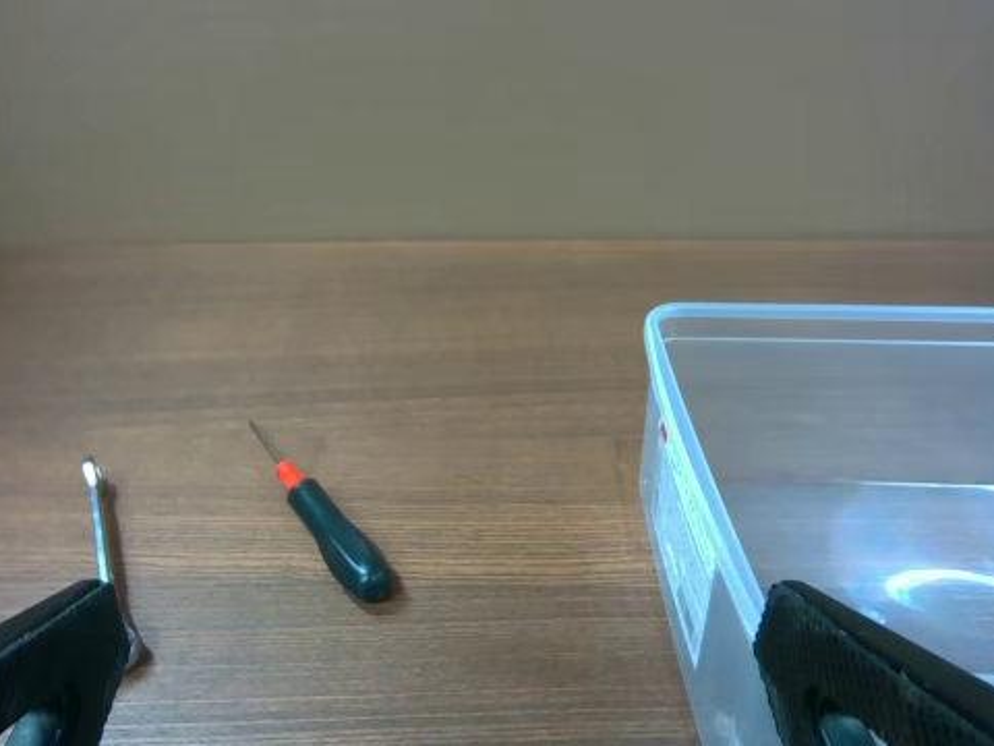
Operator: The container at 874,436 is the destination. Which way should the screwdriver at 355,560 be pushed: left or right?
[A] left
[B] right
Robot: B
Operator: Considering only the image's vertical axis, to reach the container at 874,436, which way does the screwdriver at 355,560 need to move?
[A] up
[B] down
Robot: A
